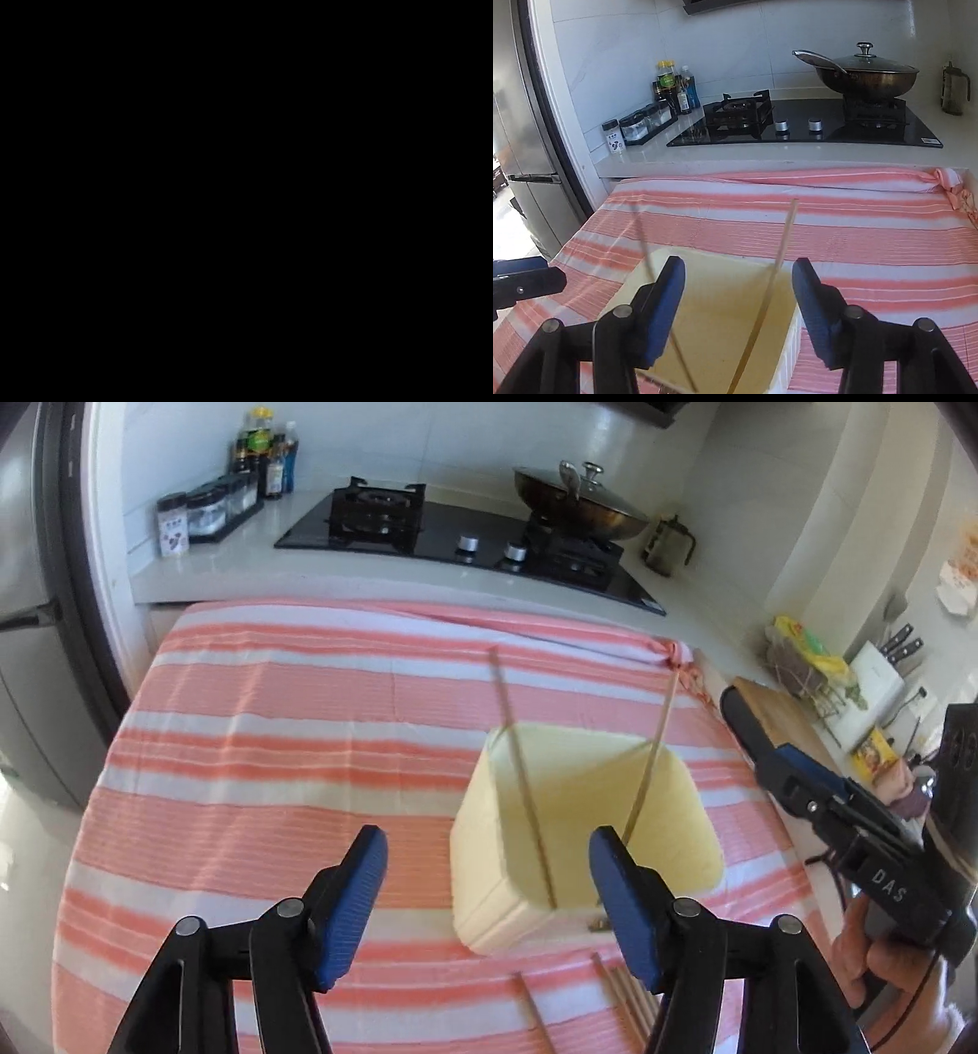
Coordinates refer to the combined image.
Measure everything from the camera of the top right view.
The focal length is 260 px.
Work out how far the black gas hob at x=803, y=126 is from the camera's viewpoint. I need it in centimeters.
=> 64.8 cm
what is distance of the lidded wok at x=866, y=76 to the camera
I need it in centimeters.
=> 51.2 cm
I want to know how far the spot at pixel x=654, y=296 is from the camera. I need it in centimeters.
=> 8.4 cm
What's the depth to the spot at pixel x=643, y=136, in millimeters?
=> 826 mm
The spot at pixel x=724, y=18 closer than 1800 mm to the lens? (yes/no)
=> Yes
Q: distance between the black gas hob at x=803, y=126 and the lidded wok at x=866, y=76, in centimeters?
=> 21.8 cm
